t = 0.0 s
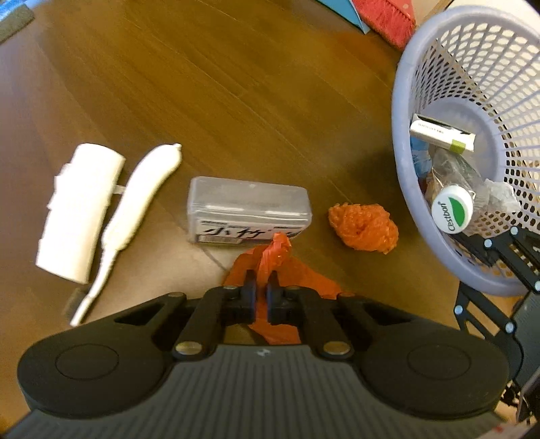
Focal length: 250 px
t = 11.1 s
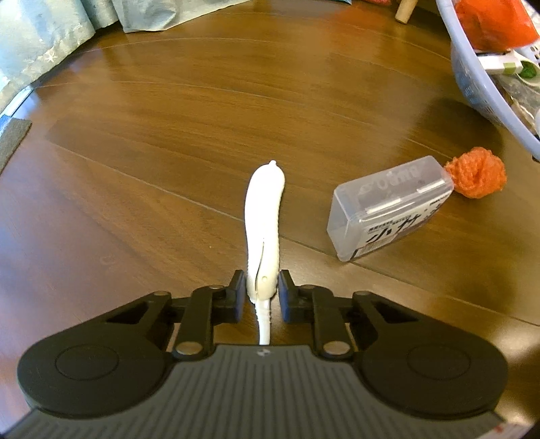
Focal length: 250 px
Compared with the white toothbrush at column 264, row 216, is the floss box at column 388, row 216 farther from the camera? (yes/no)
no
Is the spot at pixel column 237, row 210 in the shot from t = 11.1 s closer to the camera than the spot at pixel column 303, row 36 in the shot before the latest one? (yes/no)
yes
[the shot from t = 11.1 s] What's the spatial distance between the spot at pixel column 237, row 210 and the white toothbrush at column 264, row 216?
1.6 inches
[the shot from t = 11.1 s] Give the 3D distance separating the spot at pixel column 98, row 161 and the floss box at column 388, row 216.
11.3 inches
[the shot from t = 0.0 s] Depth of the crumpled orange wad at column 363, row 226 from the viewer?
8.7 inches
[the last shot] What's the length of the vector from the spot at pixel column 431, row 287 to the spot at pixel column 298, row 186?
5.3 inches
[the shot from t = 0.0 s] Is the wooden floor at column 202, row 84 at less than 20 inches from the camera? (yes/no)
yes
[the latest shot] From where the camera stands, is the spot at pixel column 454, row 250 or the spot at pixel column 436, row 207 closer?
the spot at pixel column 436, row 207
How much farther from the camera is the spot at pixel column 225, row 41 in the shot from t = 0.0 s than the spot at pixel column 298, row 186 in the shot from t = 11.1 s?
3.3 inches
